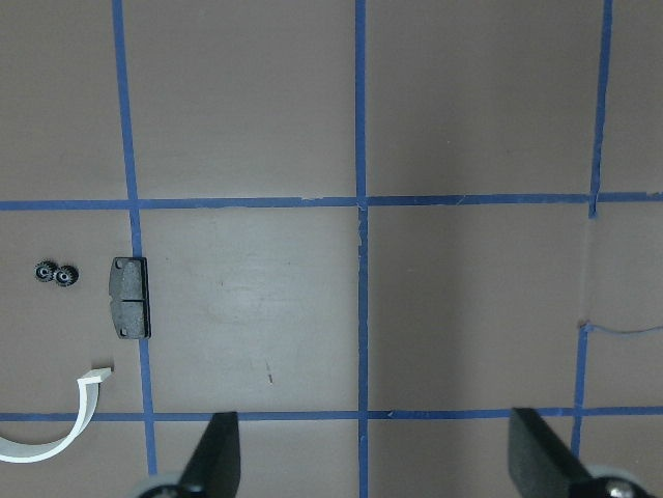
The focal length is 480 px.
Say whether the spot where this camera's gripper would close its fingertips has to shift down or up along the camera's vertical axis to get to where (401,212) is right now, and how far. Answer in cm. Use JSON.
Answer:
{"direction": "up", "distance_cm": 9.8}

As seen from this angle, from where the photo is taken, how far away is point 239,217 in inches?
19.89

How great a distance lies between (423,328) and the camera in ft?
1.716

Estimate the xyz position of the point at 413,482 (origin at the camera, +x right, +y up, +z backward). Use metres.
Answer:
(0.091, -0.266, -0.551)

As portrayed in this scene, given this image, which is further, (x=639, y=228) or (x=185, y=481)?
(x=639, y=228)

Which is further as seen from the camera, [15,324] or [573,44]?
[15,324]

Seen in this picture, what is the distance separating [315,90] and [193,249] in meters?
0.208

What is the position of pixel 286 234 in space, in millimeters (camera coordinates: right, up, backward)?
(-51, 17, -508)

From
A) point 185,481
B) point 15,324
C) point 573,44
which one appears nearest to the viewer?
point 185,481

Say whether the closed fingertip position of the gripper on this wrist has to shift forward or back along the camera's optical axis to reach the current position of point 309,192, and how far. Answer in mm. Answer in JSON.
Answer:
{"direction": "forward", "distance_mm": 341}

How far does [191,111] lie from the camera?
0.488 meters

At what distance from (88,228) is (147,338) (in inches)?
5.23

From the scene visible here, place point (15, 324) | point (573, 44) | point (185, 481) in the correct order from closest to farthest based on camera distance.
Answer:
point (185, 481) < point (573, 44) < point (15, 324)

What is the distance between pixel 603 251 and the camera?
1.671 ft

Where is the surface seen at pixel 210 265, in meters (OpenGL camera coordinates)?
(-0.132, -0.015, -0.513)

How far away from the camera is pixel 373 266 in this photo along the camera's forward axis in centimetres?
51.3

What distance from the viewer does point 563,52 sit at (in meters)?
0.478

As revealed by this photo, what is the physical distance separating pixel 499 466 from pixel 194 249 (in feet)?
1.379

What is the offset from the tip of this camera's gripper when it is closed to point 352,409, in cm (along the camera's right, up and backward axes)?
(0.8, -12.0, -37.8)

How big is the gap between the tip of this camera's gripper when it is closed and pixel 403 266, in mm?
360

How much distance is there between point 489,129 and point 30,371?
0.561m

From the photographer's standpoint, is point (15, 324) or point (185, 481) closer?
point (185, 481)

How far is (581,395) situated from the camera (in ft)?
1.754

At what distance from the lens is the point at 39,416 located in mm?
540

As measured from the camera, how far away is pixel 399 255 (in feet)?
1.677

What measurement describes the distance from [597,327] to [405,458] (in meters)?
0.257

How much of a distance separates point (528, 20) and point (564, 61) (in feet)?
0.178
